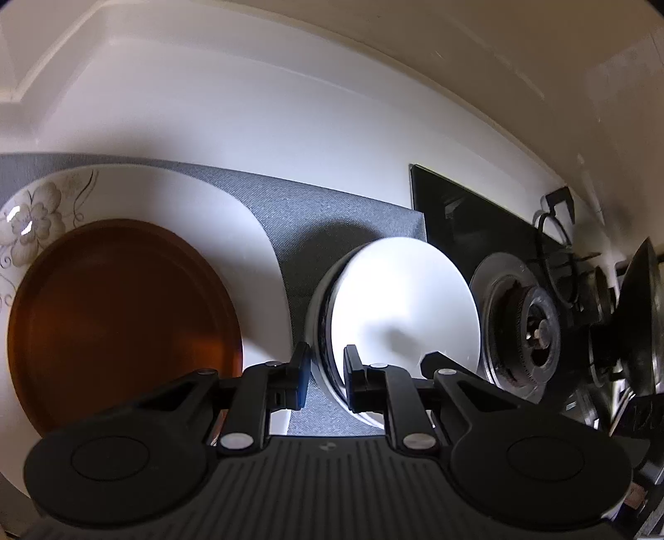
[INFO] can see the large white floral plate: Yes
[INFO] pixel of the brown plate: (120, 320)
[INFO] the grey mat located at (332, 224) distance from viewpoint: 9.4 inches
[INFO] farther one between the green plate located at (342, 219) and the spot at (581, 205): Not in this picture
